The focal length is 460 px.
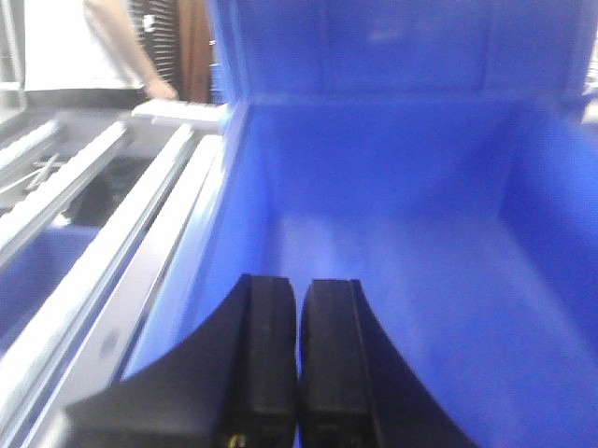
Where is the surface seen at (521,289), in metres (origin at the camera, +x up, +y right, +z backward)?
(-0.091, 0.245, -0.485)

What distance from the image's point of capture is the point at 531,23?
524 mm

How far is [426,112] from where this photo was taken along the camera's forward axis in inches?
21.25

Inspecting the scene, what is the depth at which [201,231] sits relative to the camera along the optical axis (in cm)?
31.3

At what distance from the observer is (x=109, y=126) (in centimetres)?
102.5

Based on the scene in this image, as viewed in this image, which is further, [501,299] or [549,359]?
[501,299]

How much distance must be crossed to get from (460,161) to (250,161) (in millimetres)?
260

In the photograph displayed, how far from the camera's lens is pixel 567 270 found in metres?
0.451

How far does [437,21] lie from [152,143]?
69.2 cm

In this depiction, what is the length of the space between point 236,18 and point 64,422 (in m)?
0.515

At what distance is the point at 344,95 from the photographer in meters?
0.553

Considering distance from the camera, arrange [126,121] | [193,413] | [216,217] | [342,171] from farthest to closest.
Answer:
[126,121] > [342,171] > [216,217] > [193,413]

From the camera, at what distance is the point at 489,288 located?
1.605ft

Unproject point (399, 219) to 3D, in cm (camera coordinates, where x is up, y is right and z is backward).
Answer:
(-2.3, 14.7, -60.0)

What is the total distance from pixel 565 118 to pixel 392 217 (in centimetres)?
22.3

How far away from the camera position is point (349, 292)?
0.108 metres

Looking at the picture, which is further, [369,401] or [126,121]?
[126,121]

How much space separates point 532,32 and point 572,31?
0.046m

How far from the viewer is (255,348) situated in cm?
9.1

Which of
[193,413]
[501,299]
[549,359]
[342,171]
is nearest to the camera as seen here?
[193,413]

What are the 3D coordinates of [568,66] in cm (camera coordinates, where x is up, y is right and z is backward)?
(15.8, 33.0, -54.5)

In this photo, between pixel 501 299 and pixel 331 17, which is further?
pixel 331 17

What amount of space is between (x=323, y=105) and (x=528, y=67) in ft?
0.799
